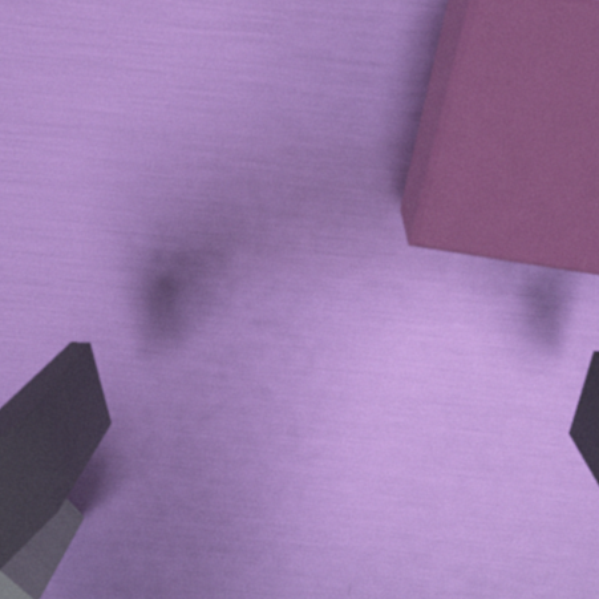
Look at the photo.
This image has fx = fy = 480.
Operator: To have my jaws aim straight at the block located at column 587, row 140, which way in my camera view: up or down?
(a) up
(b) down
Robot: a
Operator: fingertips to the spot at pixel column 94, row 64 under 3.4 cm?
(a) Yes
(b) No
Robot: b
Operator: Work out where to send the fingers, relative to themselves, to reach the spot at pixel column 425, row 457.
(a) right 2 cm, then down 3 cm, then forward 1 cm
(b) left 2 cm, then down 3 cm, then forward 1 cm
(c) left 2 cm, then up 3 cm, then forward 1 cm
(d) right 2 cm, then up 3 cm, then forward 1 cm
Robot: a
